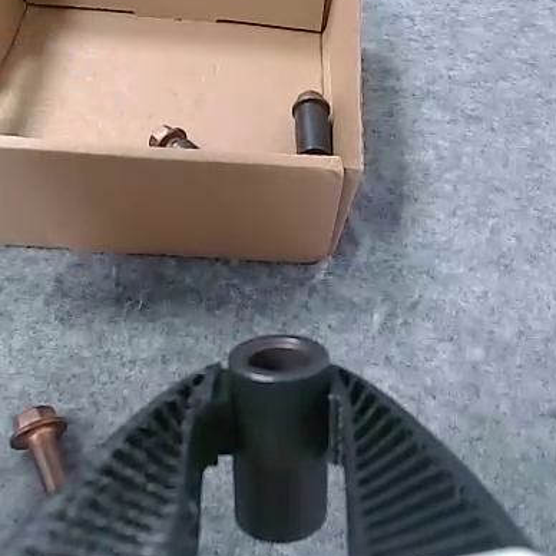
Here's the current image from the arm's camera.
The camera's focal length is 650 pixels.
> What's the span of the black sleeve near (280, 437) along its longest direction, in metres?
0.043 m
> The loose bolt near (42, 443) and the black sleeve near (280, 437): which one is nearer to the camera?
The black sleeve
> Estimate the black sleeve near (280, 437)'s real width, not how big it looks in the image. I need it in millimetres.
18 mm
